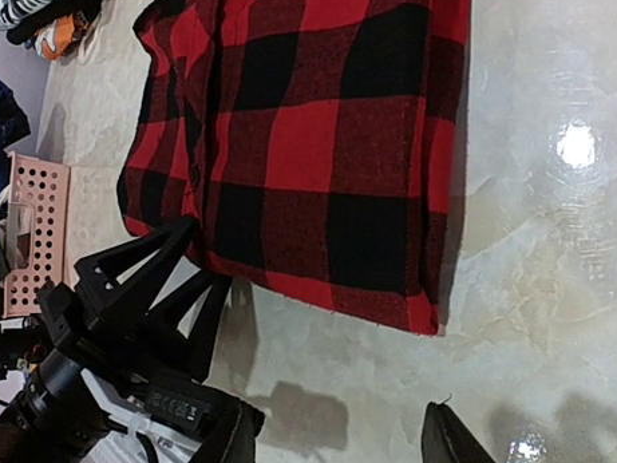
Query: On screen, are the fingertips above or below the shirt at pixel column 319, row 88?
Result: Below.
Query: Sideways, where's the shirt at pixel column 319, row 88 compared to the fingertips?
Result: 0.007 meters left.
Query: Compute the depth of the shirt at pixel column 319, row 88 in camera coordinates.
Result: About 0.209 meters.
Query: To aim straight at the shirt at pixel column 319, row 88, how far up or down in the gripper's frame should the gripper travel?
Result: 0.044 meters up.
